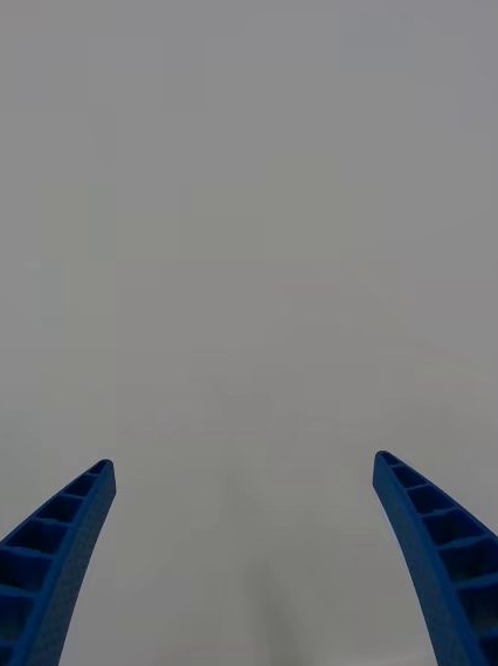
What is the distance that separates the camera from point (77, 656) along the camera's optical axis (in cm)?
24.7

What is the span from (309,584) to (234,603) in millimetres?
39

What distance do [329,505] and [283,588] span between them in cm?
4.6

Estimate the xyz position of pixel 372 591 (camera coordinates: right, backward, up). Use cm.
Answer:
(5.9, -21.9, -12.5)

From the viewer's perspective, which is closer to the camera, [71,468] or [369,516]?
[369,516]

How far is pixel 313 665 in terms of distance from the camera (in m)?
0.222

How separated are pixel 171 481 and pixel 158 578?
0.050m

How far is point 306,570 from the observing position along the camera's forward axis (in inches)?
8.75

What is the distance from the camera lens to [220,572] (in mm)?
227

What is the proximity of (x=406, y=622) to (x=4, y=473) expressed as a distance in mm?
220

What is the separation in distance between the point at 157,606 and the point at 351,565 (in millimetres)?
102

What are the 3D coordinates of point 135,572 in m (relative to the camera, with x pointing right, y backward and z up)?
(-0.059, -0.234, -0.124)

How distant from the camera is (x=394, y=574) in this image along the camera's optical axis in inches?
8.61

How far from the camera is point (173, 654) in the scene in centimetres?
23.5

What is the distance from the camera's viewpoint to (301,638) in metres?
0.221

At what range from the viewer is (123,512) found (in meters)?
0.236

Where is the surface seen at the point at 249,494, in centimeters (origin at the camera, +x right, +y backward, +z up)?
(0.0, -23.0, -8.1)

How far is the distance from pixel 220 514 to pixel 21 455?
0.113 m

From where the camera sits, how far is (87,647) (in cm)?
24.5

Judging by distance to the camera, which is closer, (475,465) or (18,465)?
(475,465)

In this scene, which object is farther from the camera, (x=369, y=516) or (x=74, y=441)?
(x=74, y=441)
